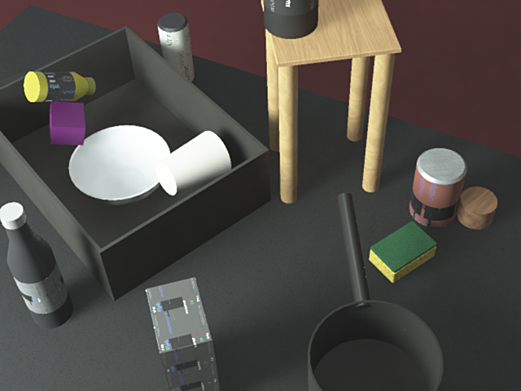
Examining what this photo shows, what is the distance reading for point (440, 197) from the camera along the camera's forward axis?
1.198 meters

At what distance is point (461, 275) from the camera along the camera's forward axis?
1.198 metres

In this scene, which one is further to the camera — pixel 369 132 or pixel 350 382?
pixel 369 132

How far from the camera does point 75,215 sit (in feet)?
4.244

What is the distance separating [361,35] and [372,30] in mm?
18

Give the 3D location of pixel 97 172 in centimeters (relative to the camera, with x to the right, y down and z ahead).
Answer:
(-27.3, -3.9, 133.9)

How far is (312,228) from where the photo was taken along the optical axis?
1265 millimetres

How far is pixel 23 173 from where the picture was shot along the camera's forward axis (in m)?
1.255

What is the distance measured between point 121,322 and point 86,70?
0.490 meters

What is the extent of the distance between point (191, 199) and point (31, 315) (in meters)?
0.292

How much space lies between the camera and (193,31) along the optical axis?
2874 millimetres

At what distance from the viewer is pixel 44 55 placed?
1.563 m

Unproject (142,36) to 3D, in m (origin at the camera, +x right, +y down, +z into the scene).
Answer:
(-0.424, -0.570, 2.865)

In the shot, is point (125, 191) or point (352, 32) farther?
point (125, 191)

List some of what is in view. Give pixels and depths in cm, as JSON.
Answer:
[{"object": "bowl", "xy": [118, 164], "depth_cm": 135.6}, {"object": "cup", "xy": [194, 164], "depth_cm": 122.7}]

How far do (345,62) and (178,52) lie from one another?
1.397 meters

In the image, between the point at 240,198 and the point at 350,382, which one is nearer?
the point at 350,382

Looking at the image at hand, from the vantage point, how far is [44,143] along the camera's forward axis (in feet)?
4.598
